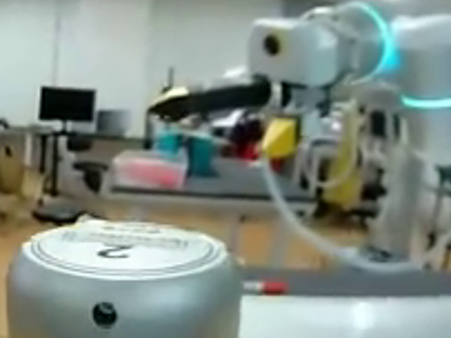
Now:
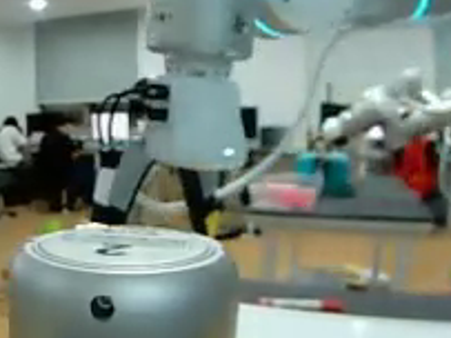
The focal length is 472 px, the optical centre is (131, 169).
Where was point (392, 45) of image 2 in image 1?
[240, 36]
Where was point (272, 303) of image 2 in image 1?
hidden
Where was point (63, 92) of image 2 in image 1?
out of view
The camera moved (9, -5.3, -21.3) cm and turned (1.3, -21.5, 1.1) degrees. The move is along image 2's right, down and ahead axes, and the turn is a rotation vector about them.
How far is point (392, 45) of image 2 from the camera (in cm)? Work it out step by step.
Match in image 1: (240, 36)
Lens distortion: too large to triangulate
Depth by eye ≈ 433.2 cm
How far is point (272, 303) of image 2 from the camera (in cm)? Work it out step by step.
Match in image 1: hidden, so can't triangulate
Depth by eye ≈ 75.3 cm
